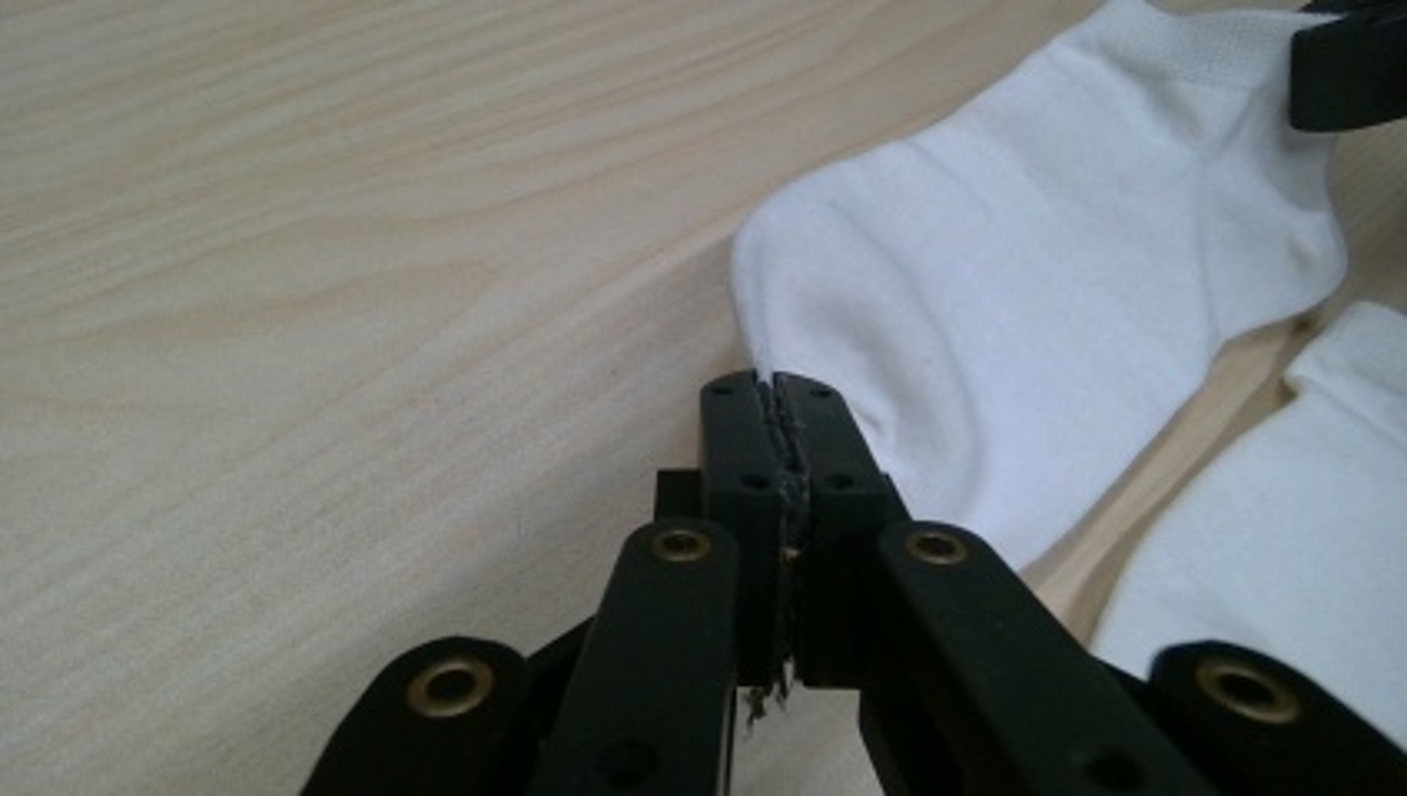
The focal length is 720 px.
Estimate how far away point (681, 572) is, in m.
0.07
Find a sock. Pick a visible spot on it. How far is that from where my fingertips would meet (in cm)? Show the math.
Where the fingertips would meet: at (769, 439), depth ≈ 11.2 cm
Sock: at (1010, 273), depth ≈ 15.1 cm
Forward = object depth - fingertip depth = 15.1 - 11.2 = 3.9 cm
Right of the fingertips ≈ 5.5 cm
Down from the fingertips ≈ -3.3 cm
Distance = sqrt(forward^2 + right^2 + down^2) = sqrt(3.9^2 + 5.5^2 + (-3.3)^2) = 7.5 cm
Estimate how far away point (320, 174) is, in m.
0.15
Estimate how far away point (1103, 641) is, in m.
0.12
